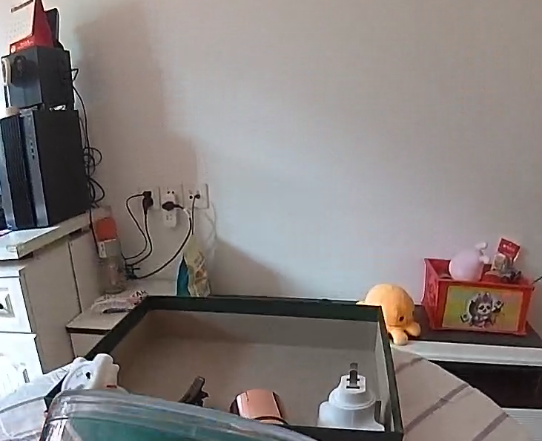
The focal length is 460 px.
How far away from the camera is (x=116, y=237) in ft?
4.930

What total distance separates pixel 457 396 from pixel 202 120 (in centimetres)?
126.0

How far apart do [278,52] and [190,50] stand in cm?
28.5

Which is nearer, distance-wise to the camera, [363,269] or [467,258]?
[467,258]

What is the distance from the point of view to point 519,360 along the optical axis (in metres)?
1.099

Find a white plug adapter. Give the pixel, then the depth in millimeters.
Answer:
(351, 407), 316 millimeters

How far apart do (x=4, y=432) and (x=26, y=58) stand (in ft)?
4.111

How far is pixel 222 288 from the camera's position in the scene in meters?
1.574

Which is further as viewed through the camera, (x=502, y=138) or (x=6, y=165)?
(x=502, y=138)

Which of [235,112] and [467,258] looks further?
[235,112]

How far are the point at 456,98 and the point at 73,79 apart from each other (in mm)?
1289

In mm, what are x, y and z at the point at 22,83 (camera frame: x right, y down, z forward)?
(-733, -472, 1238)

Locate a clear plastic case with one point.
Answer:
(128, 425)

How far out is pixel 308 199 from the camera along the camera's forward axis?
4.883 ft

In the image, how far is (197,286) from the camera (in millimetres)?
1436

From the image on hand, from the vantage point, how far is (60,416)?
0.081 m

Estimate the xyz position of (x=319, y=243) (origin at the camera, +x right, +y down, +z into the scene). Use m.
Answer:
(0.158, 0.071, 1.505)

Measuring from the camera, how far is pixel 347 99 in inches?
55.94

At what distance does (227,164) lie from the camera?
150.2cm

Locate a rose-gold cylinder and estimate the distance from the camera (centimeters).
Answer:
(258, 403), 32.6 centimeters

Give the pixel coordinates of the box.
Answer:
(395, 381)

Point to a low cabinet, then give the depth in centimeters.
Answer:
(484, 355), 112.8 centimeters
